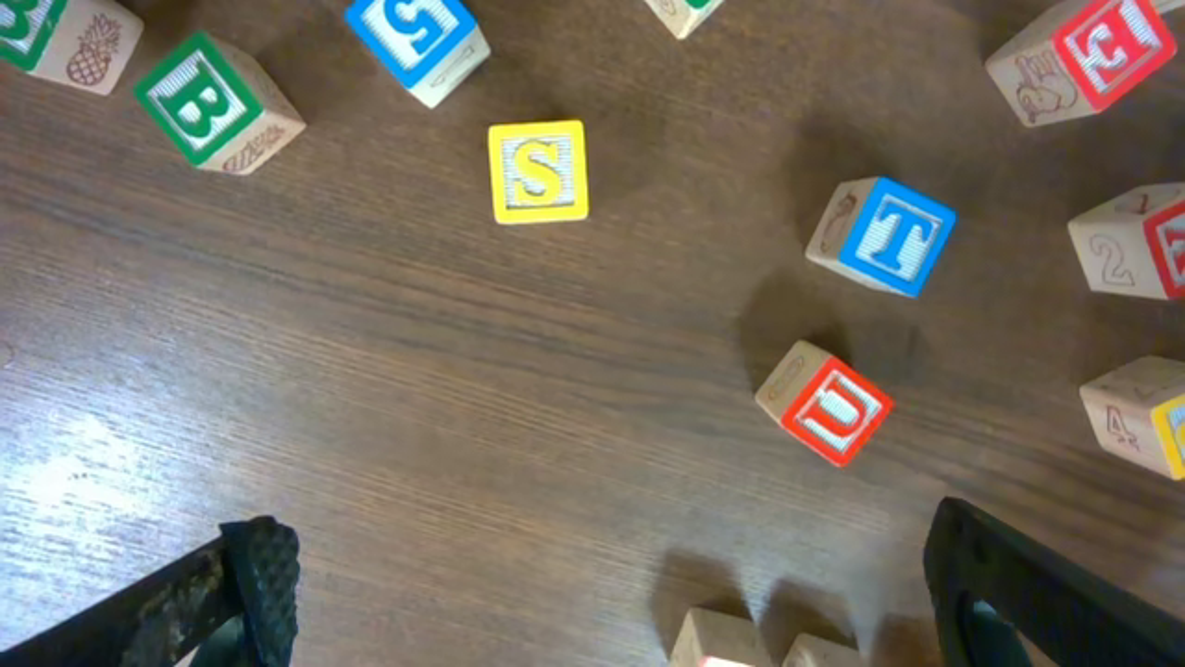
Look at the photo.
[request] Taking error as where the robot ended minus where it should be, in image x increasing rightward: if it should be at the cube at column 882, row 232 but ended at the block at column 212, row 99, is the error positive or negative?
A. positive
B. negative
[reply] B. negative
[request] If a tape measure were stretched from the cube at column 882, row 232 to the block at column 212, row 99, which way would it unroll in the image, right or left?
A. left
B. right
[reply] A. left
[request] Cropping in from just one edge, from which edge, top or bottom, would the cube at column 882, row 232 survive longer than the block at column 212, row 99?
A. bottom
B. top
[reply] B. top
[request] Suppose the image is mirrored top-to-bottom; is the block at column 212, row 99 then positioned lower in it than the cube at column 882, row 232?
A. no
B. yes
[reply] B. yes
